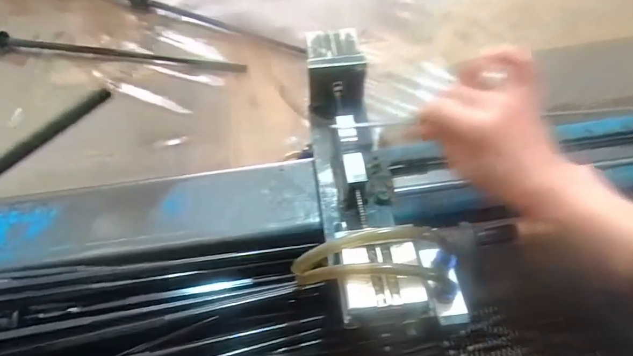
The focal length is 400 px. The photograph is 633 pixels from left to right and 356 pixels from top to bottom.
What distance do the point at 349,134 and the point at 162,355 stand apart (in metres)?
0.24

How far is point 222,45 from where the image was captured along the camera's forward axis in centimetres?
60.4

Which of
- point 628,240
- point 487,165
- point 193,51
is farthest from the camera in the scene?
point 193,51

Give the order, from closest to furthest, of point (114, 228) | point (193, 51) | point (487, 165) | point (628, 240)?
1. point (628, 240)
2. point (487, 165)
3. point (114, 228)
4. point (193, 51)

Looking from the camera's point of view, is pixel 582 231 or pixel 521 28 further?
pixel 521 28

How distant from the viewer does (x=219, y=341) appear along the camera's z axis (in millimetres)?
352

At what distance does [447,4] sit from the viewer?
0.65 m

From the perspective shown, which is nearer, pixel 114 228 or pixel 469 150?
pixel 469 150

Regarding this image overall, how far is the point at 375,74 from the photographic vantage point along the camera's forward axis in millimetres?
559

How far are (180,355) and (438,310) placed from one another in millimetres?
217

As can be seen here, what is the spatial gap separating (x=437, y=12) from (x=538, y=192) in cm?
42.3

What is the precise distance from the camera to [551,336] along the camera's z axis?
0.38 meters

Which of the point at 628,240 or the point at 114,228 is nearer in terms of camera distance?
the point at 628,240

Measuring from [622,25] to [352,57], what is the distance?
0.52 metres

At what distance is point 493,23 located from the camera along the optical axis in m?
0.63

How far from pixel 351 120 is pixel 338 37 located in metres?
0.10

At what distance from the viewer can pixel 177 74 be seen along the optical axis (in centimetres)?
55.9

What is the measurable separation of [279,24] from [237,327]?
0.46 meters

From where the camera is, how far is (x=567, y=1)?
2.149 feet

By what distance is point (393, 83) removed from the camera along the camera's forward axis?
55.3 centimetres

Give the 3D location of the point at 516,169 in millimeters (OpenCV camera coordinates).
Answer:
(156, -7, 314)

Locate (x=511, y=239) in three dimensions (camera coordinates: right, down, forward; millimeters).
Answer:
(168, 52, 344)

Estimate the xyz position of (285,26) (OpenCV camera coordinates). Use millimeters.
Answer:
(-49, -238, 629)
